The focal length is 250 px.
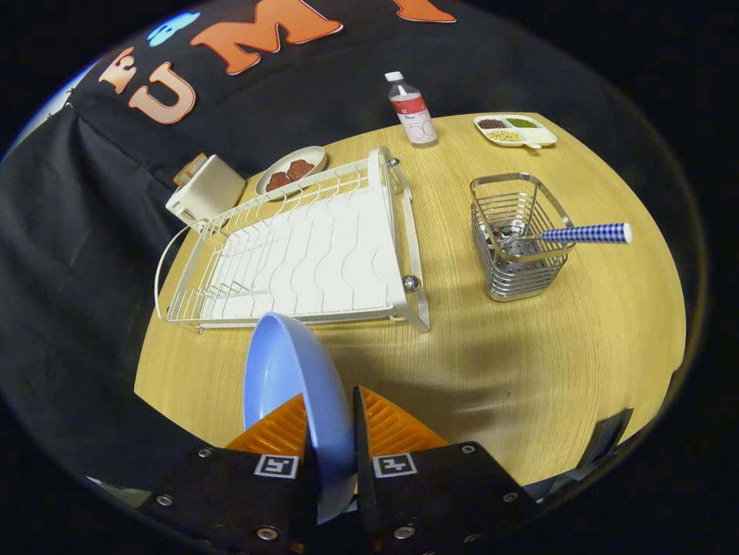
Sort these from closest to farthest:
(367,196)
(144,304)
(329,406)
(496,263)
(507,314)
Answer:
1. (329,406)
2. (496,263)
3. (507,314)
4. (367,196)
5. (144,304)

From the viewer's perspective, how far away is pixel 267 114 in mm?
532

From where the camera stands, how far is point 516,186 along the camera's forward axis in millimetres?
294

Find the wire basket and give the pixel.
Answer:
[515, 240]

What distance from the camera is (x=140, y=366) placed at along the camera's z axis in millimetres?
406

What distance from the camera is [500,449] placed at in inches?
5.83

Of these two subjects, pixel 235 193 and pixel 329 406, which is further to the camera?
pixel 235 193

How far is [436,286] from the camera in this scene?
26.8 cm

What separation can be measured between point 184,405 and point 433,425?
398 mm

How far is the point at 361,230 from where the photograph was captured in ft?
1.125

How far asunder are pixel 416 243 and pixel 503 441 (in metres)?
0.258

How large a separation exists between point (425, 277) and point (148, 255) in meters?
1.043

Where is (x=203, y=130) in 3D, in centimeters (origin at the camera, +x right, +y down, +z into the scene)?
(-51.0, -56.6, 55.1)

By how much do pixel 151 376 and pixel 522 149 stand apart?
0.919 meters

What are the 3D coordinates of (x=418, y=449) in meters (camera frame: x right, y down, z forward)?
(0.023, 0.076, 0.076)

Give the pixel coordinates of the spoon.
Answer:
(585, 233)

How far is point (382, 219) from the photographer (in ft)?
0.596

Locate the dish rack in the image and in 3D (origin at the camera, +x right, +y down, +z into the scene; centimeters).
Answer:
(304,254), at (-9.5, -3.9, 36.1)

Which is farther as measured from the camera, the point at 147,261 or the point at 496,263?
the point at 147,261

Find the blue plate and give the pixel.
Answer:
(289, 378)

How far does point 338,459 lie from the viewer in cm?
7.8
